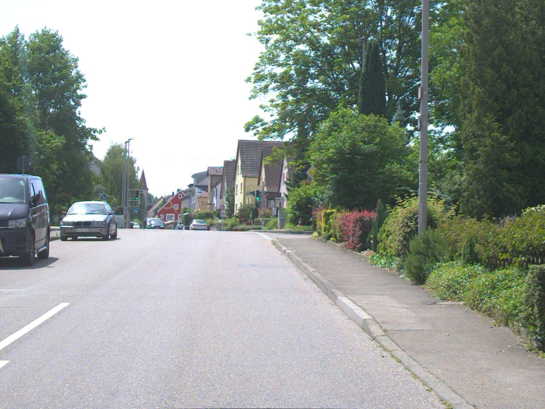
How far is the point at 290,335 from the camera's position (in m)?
12.7

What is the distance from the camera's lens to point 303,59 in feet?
221

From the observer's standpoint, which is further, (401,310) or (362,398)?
(401,310)

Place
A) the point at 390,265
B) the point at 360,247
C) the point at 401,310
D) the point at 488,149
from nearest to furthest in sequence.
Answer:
the point at 401,310 < the point at 390,265 < the point at 360,247 < the point at 488,149

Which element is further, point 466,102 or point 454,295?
point 466,102

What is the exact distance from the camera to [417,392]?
351 inches

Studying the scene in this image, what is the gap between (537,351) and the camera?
11449 mm

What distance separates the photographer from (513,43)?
44.2 meters

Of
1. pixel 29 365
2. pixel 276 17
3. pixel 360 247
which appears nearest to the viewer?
pixel 29 365

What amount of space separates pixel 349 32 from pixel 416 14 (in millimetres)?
4092

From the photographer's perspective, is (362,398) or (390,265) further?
(390,265)

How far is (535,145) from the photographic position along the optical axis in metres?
44.3

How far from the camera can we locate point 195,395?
8513mm

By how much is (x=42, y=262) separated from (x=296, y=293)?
26.8 ft

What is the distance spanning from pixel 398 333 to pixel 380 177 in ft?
85.7

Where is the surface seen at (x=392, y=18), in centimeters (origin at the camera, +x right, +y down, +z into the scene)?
(659, -1009, 6394)

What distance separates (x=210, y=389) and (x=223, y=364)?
145 centimetres

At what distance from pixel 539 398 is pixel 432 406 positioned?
0.85 meters

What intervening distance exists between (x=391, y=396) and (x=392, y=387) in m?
0.41

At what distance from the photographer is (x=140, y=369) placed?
31.9 feet

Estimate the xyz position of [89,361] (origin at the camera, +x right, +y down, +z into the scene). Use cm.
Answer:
(-161, 138, 1028)

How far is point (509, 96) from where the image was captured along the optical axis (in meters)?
43.8

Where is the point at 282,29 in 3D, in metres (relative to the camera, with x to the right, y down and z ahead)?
(0.59, -9.84, 66.11)
